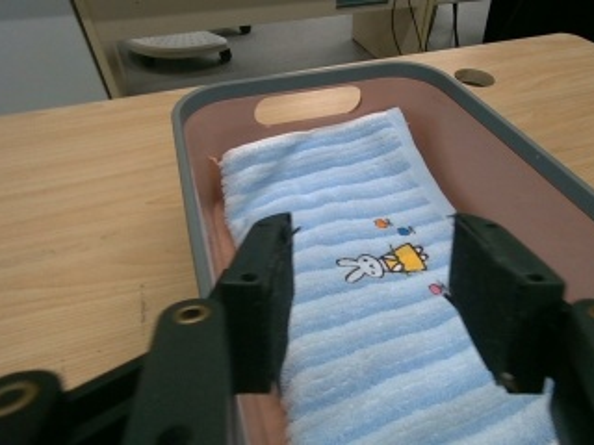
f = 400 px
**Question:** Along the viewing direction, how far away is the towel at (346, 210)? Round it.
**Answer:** The camera is 27 cm from the towel at (346, 210).

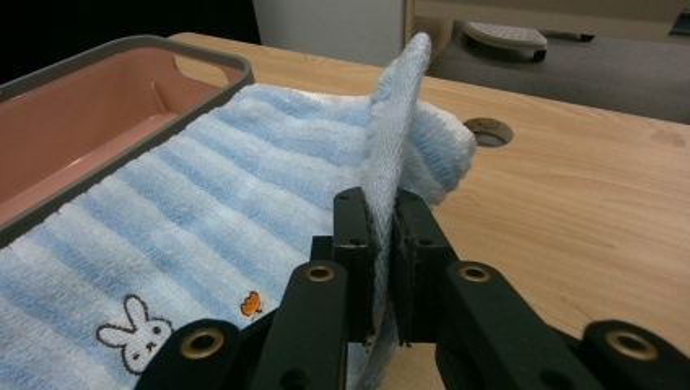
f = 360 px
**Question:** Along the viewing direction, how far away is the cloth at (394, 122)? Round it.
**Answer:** The camera is 11 cm from the cloth at (394, 122).

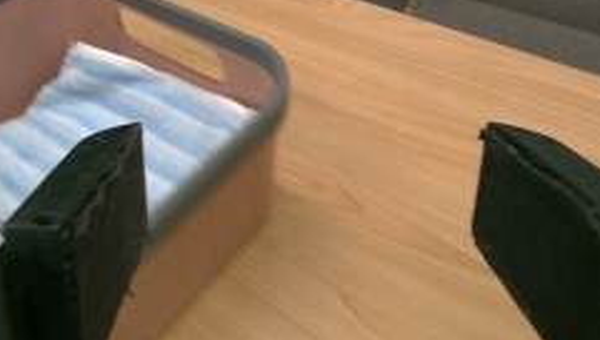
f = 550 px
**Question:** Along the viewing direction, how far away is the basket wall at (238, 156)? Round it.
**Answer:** The camera is 21 cm from the basket wall at (238, 156).

